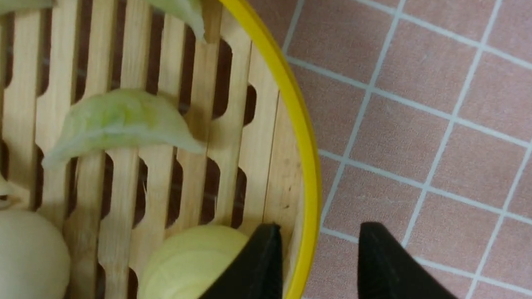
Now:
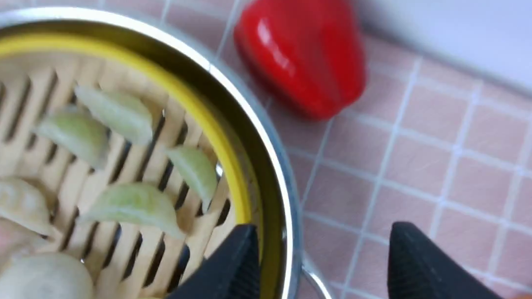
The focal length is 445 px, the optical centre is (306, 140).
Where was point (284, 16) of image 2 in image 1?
out of view
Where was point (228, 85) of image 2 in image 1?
out of view
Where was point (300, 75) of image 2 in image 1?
out of view
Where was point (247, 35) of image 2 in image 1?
out of view
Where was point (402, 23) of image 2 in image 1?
out of view
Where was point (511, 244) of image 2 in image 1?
out of view
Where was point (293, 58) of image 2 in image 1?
out of view
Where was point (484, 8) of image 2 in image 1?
out of view
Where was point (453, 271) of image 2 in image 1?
on the gripper
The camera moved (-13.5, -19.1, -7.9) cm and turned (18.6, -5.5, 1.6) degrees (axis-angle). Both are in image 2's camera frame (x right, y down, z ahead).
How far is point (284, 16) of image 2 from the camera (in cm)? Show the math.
Same point in image 1: out of view, so can't triangulate
Depth ≈ 25.8 cm
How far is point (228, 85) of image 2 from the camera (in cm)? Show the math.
Same point in image 1: out of view, so can't triangulate
Depth ≈ 24.5 cm
